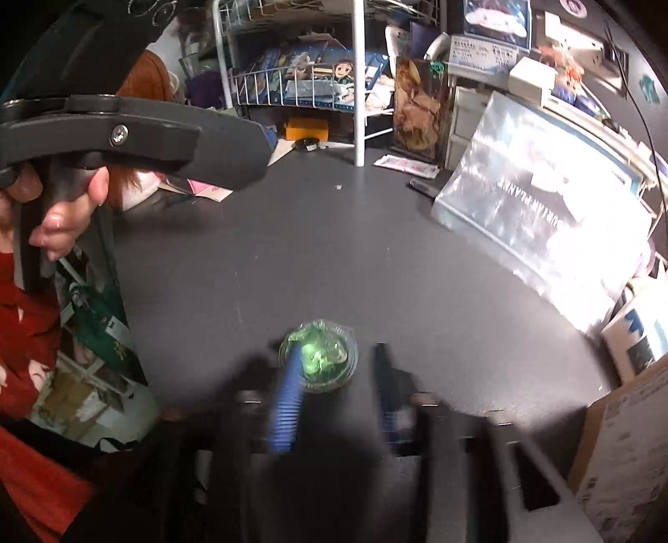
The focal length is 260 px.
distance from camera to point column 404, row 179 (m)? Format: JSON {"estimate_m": 0.30}
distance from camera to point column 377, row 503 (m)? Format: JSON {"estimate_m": 0.10}
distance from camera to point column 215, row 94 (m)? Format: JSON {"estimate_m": 0.43}
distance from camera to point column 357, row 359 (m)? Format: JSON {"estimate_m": 0.15}
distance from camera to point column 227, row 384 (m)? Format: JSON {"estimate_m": 0.14}
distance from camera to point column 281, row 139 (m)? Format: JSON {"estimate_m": 0.39}
